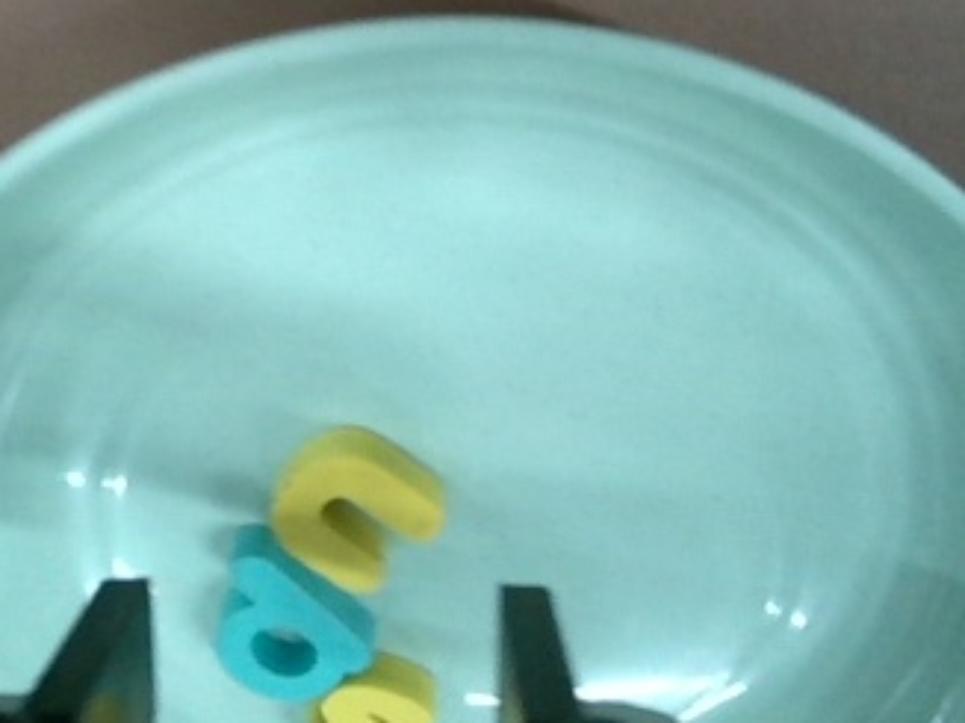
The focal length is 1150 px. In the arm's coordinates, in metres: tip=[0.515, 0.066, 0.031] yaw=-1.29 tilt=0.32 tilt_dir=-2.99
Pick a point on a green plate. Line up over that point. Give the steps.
Green plate: at (872, 258)
Where the gripper would land: (343, 539)
Offset right in the picture ~ 0.076 m
Offset up in the picture ~ 0.052 m
Picture right, in the arm's axes = (cos(yaw), sin(yaw)) = (cos(-1.29), sin(-1.29)) = (0.277, -0.961)
Picture up, in the arm's axes = (-sin(yaw), cos(yaw)) = (0.961, 0.277)
Move = offset right * picture right + offset up * picture up = 0.076 * (0.277, -0.961) + 0.052 * (0.961, 0.277) = (0.071, -0.059) m
New position = tip + move = (0.515, 0.066) + (0.071, -0.059) = (0.586, 0.007) m
Length of the move = sqrt(0.071**2 + (-0.059)**2) = 0.092 m
Lined up before moving (within 0.02 m)? 0.092 >= 0.02, so no
